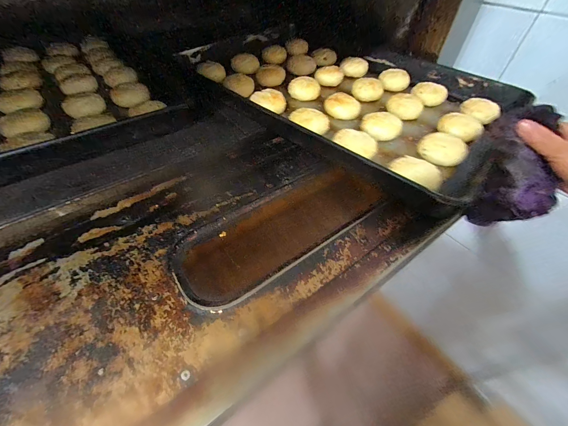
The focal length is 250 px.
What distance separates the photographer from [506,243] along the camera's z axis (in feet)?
2.53

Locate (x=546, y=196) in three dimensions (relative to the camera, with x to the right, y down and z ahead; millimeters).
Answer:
(302, -19, 290)

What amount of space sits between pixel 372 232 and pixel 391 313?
1216mm

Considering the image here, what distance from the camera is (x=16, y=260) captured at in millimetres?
268

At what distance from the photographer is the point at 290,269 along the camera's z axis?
26.0cm

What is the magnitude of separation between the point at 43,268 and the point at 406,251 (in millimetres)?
385

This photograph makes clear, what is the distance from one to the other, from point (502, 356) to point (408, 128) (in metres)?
1.12

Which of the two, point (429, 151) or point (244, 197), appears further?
point (429, 151)

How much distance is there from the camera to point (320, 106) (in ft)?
1.59

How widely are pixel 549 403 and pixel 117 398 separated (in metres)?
1.44

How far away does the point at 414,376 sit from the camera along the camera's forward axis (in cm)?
123.5

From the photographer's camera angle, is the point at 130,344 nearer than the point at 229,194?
Yes

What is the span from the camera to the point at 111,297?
23.9 centimetres

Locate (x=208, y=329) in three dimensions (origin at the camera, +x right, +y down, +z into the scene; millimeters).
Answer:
(-66, 102, 221)

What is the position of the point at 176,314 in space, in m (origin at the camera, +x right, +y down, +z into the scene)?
(-0.099, 0.092, 0.230)

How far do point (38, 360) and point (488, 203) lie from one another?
517 mm

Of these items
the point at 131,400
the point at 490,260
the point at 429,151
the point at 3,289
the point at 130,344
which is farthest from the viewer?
the point at 490,260

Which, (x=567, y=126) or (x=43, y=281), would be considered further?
(x=567, y=126)

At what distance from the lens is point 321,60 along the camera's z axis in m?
0.64

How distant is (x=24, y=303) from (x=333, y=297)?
29.0 centimetres

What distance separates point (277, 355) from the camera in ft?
0.71

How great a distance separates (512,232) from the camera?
72.8 cm

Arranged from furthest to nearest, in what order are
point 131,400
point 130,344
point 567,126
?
point 567,126, point 130,344, point 131,400
